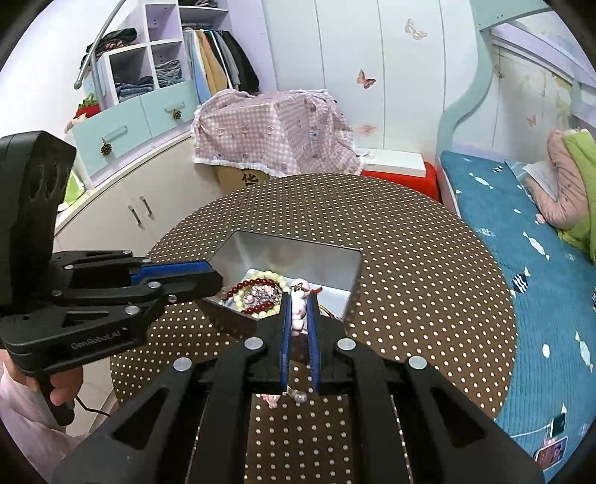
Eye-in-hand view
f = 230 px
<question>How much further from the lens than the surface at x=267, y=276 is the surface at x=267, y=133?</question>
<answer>around 0.621 m</answer>
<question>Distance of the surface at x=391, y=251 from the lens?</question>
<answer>around 0.286 m</answer>
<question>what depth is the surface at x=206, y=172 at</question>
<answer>around 1.131 m</answer>
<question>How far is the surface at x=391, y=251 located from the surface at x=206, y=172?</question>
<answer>around 1.113 m</answer>
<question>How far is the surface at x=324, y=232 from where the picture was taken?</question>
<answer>around 0.336 m</answer>
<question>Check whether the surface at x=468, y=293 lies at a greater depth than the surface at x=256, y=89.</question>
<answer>no</answer>
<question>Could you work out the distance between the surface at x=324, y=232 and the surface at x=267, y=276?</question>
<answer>around 0.113 m</answer>
